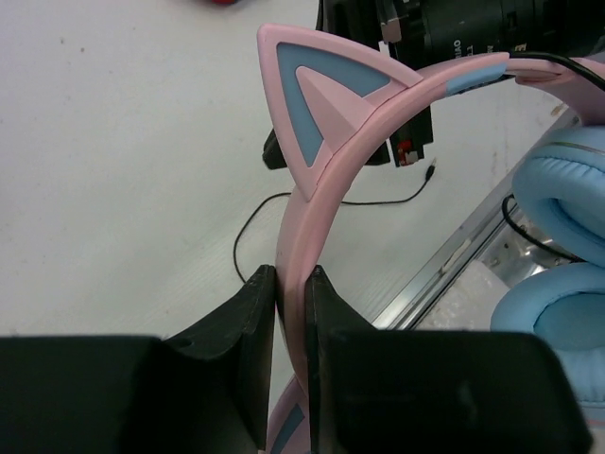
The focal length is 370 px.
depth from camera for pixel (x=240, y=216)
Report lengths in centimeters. 42.6 cm
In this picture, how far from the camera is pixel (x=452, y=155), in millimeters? 498 mm
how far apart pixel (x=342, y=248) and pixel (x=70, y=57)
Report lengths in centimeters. 40.6 cm
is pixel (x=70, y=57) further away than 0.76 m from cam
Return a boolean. false
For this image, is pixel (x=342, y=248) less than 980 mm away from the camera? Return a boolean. true
